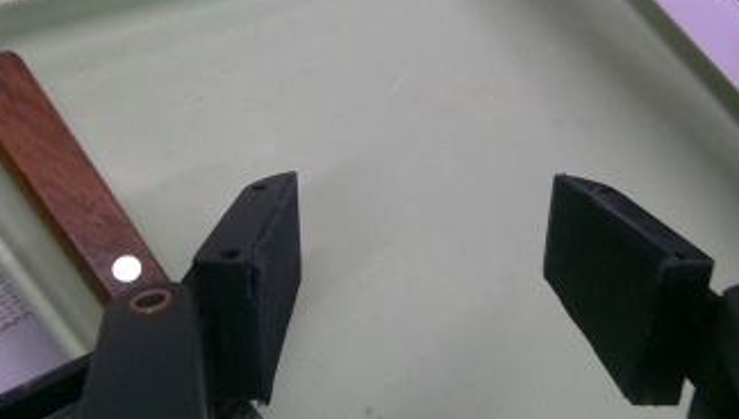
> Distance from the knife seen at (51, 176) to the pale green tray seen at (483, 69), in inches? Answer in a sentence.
A straight line from the pale green tray seen at (483, 69) to the knife seen at (51, 176) would be 6.9 in long.
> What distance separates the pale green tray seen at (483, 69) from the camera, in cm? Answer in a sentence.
The pale green tray seen at (483, 69) is at a depth of 22.0 cm.
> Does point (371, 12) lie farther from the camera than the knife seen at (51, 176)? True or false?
true
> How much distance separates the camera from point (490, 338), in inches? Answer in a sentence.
The distance from the camera to point (490, 338) is 6.1 in.
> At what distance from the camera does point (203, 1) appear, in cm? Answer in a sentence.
From the lens, point (203, 1) is about 16.4 cm away.
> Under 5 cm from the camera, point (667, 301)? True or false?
false
